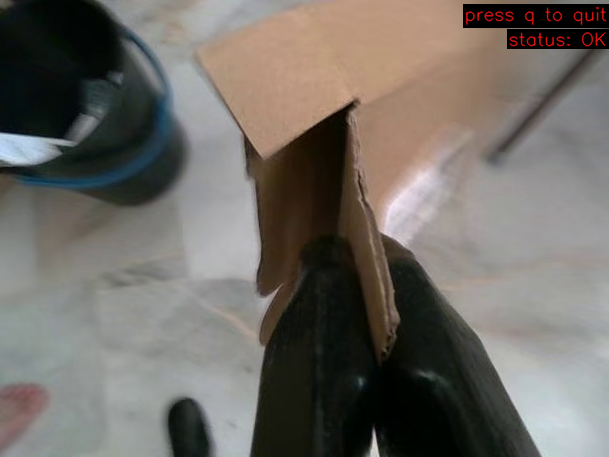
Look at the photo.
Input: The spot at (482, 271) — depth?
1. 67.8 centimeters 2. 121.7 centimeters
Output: 1
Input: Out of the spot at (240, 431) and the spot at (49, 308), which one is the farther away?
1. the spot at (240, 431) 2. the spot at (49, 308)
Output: 2
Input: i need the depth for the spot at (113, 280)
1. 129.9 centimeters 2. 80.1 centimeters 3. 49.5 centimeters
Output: 2
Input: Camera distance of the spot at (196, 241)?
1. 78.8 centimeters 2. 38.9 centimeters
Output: 1
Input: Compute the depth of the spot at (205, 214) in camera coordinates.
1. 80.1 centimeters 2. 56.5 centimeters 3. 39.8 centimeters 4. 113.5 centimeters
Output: 1
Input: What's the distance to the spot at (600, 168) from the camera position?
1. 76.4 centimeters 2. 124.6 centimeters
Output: 1
